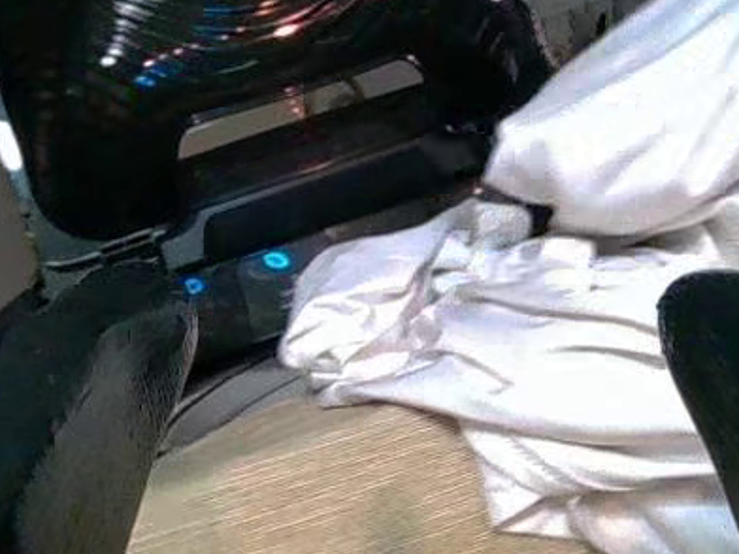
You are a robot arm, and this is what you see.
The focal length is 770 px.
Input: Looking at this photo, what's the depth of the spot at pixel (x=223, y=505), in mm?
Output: 284
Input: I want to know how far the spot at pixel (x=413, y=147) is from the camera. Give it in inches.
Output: 27.9
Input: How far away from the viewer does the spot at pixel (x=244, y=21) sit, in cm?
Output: 63.3
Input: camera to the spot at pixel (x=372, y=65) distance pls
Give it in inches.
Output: 26.2
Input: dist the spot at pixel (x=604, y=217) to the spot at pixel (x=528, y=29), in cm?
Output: 48.6
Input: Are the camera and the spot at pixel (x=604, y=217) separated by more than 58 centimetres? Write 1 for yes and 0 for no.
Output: 0
